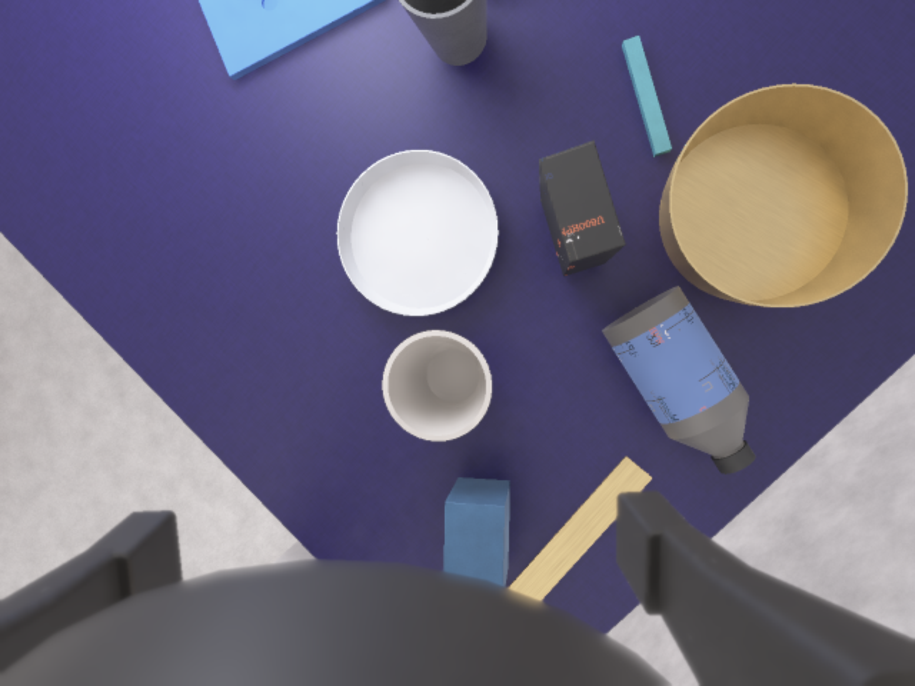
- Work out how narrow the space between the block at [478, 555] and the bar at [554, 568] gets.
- 1.2 centimetres
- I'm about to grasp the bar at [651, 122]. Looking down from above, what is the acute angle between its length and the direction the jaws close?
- 75 deg
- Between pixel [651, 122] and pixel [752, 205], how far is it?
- 10.9 centimetres
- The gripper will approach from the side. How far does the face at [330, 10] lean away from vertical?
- 90 deg
